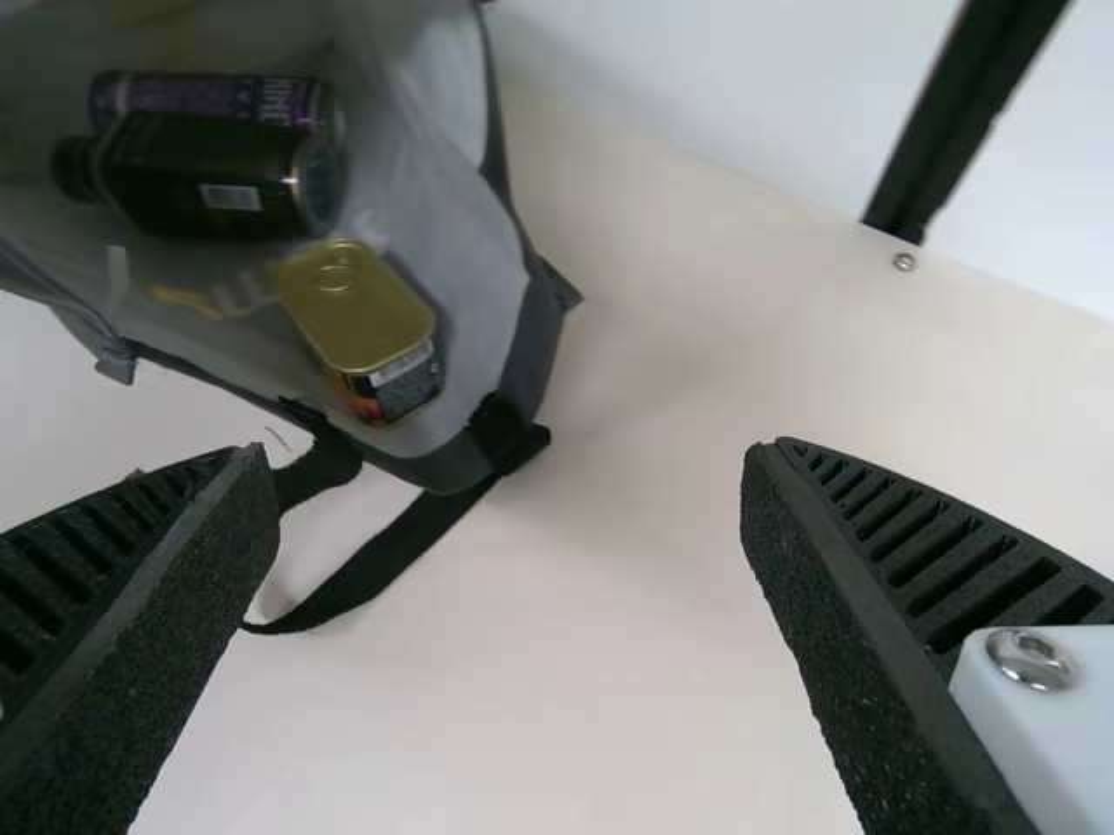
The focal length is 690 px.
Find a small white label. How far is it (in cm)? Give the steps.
Position in the image: (230, 197)
Edges: (200, 195), (259, 199)
Span in pixels = sqrt((259 - 200)**2 + (199 - 195)**2) = 59 px
Real span ~ 3.6 cm
Depth = focal length * real span / span in pixels = 690 * 3.6 / 59 = 42.1 cm
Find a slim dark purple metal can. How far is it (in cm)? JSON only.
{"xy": [201, 100], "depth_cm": 40.5}
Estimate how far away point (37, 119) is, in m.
0.429
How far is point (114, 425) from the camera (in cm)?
37.2
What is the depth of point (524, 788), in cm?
28.2
